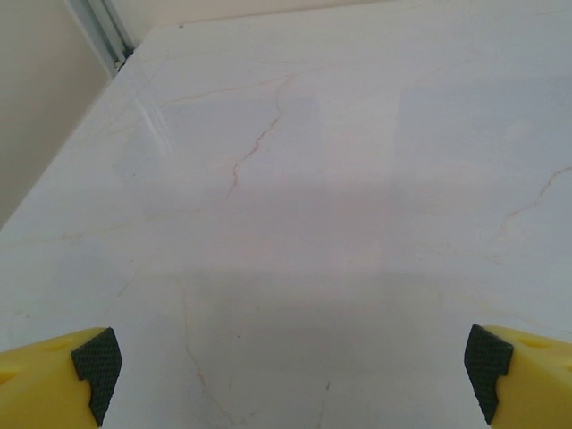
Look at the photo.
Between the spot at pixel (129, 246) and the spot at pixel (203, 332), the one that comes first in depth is the spot at pixel (203, 332).
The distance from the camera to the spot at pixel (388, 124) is 28.2 centimetres.
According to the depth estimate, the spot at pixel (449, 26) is 36.4 centimetres from the camera.
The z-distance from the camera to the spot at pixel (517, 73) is 29.9 centimetres.
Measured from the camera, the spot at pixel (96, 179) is 29.6 centimetres away.
